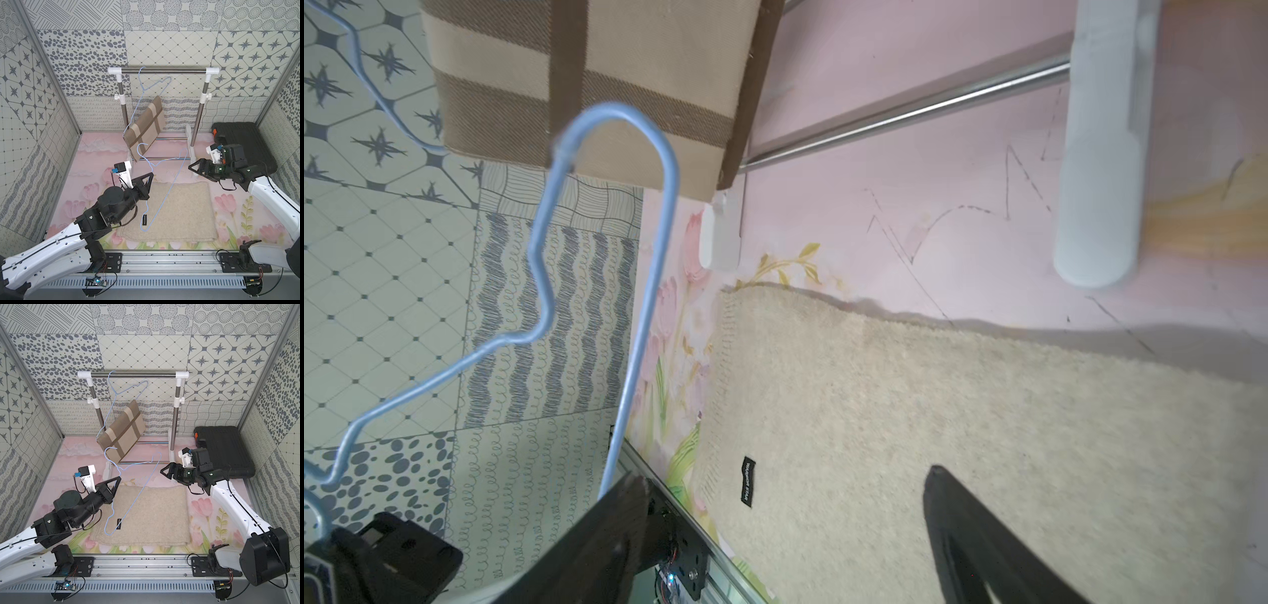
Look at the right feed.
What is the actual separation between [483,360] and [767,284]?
559 mm

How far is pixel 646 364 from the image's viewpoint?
0.648 meters

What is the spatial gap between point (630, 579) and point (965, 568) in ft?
0.270

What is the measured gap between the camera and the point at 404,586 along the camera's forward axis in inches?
7.68

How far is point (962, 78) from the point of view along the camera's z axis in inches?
10.41

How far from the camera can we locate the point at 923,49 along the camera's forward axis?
0.288 meters

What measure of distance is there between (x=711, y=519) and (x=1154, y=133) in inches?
20.73

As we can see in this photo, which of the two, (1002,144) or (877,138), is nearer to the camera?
(1002,144)

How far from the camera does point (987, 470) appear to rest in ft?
0.725

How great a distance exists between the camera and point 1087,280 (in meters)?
0.174

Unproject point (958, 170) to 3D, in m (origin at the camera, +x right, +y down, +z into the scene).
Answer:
(0.137, -0.090, 0.262)

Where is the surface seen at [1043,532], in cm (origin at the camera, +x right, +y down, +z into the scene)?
(15.5, 13.1, 20.0)

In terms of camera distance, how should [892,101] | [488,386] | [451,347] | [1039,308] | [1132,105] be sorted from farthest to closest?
[488,386], [451,347], [892,101], [1039,308], [1132,105]

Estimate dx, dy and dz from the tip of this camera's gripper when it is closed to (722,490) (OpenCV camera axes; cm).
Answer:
(-7.6, 17.8, 32.9)

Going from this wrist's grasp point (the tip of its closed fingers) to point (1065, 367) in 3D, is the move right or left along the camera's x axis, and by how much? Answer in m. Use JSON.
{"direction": "right", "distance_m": 0.165}

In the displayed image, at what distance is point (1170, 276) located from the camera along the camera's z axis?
0.594 feet

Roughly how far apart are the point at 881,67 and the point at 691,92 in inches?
7.04

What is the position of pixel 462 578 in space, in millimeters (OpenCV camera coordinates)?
(-573, 472, 604)

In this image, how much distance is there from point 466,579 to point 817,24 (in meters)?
1.004

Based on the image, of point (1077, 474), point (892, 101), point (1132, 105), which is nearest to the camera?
point (1132, 105)

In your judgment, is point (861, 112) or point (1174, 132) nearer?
point (1174, 132)

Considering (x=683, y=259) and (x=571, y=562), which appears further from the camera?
(x=683, y=259)

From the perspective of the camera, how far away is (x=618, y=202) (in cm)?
73.5

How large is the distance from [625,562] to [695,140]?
0.331m

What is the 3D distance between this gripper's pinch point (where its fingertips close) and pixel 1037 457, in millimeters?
192

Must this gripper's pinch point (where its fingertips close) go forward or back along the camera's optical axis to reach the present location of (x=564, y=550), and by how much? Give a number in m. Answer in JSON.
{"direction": "back", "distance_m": 0.028}

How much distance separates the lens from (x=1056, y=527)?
19.5 cm
